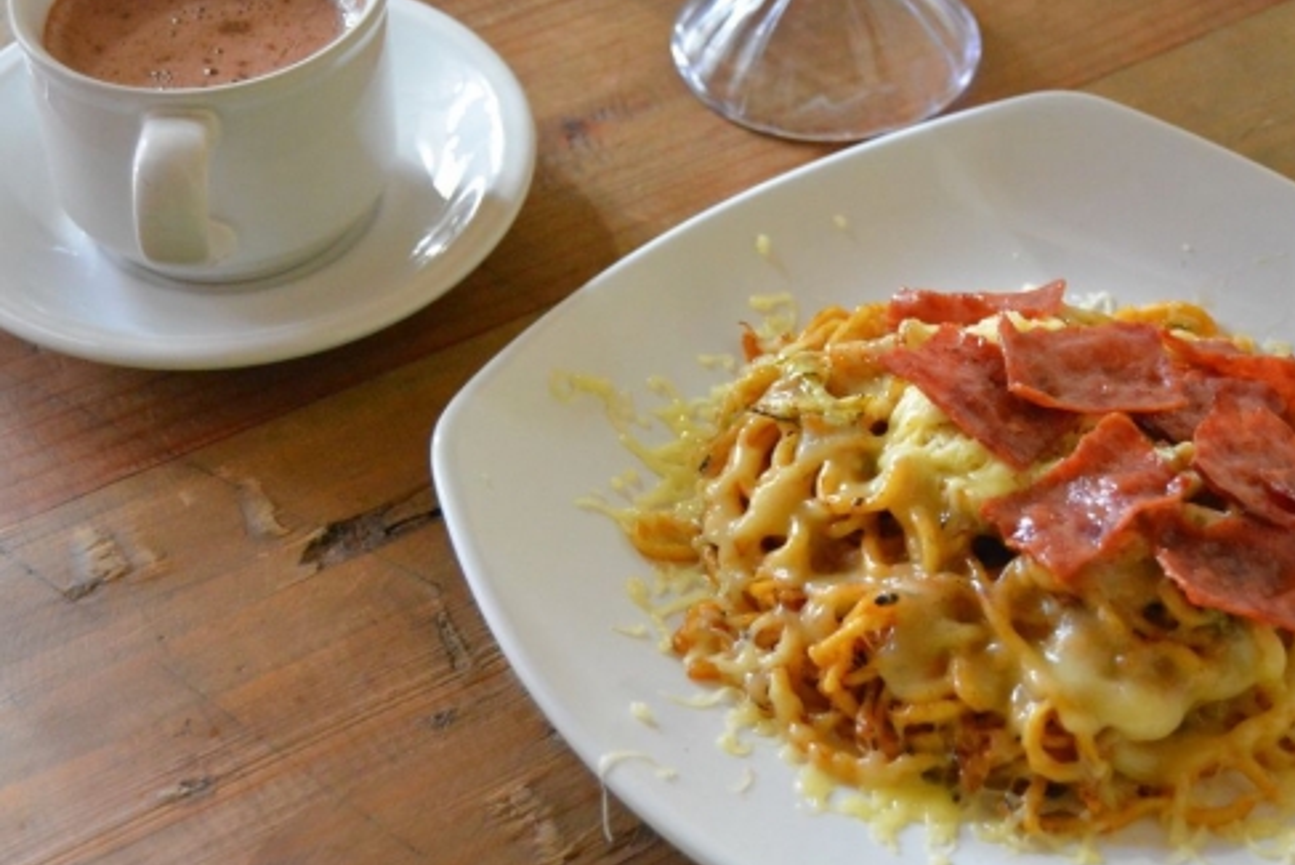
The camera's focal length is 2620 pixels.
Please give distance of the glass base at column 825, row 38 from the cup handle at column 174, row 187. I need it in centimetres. about 19.8cm
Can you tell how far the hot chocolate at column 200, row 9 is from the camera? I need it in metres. about 0.591m
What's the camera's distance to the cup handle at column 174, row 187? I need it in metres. about 0.550m
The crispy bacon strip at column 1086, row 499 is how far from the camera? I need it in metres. about 0.514m
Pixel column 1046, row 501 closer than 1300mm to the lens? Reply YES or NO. YES
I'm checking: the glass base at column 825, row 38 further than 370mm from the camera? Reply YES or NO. YES
